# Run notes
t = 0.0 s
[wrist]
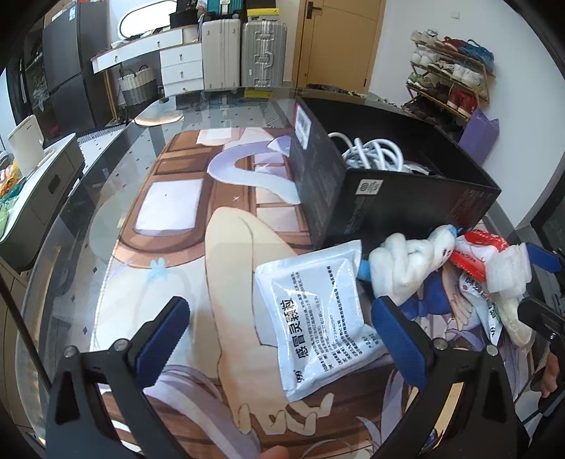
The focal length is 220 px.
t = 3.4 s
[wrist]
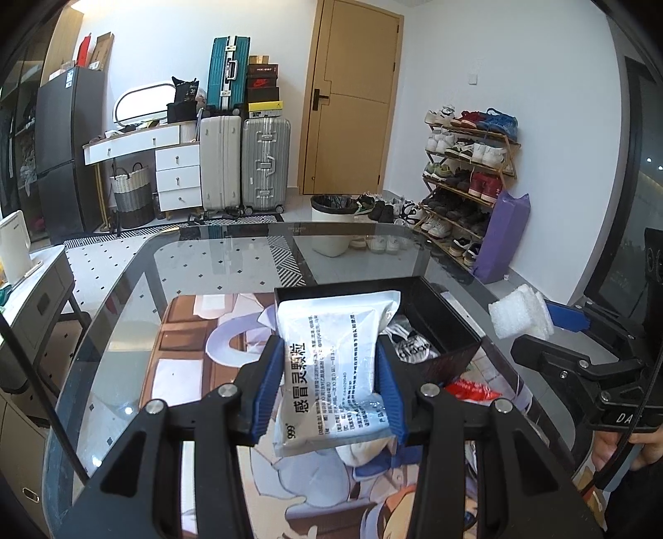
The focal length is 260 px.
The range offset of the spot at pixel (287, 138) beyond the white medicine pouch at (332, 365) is 149.3 cm.
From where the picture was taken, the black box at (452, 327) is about 24.3 cm away.
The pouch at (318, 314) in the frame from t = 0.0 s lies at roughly 11.4 cm from the camera.
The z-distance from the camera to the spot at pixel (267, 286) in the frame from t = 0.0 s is 12.9 cm.
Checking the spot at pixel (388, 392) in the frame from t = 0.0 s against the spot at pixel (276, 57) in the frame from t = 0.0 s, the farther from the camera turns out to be the spot at pixel (276, 57) in the frame from t = 0.0 s.
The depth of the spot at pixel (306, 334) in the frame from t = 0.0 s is 11.0 cm.
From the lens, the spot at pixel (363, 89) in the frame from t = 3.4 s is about 195.0 cm away.
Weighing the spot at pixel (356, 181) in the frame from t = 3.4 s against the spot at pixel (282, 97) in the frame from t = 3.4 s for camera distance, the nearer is the spot at pixel (282, 97) in the frame from t = 3.4 s.
